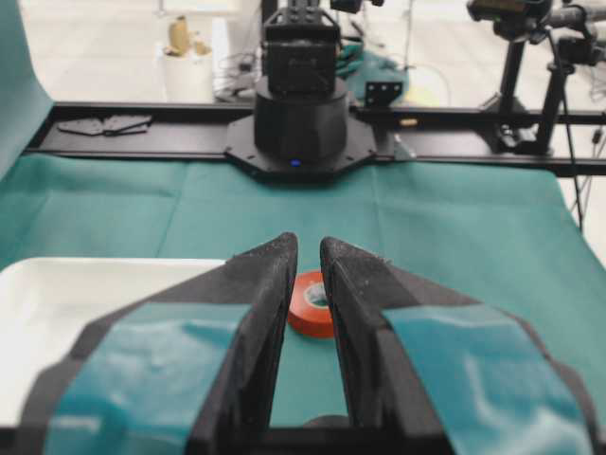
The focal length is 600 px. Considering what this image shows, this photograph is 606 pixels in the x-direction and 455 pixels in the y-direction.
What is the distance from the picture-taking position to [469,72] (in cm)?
344.1

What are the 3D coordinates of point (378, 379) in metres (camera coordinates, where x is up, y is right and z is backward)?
(-0.026, 0.014, -0.098)

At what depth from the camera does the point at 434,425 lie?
7.6cm

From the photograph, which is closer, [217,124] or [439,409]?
[439,409]

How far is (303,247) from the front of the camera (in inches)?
25.48

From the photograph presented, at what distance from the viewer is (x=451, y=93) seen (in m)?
3.15

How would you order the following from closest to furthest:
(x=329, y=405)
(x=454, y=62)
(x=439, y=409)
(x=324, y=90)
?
(x=439, y=409) → (x=329, y=405) → (x=324, y=90) → (x=454, y=62)

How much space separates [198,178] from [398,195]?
254 millimetres

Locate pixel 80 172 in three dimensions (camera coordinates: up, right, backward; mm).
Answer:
(64, -272, -770)

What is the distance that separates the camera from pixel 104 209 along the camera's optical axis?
706 millimetres

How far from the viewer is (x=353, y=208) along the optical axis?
719 millimetres

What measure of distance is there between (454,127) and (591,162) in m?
0.20

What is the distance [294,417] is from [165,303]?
379 millimetres

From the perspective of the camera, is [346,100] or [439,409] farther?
[346,100]

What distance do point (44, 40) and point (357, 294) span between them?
382.1cm

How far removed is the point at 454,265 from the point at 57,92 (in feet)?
8.49

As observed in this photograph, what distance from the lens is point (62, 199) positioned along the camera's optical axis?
72.4 centimetres

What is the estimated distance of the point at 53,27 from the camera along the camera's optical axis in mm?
3692

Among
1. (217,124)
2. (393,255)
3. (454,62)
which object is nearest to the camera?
(393,255)

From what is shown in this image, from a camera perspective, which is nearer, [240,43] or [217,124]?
[217,124]

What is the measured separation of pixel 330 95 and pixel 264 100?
86 millimetres

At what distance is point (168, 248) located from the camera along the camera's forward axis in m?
0.64

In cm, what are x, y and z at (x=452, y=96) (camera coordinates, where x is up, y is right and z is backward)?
(65.5, 82.0, -310.8)
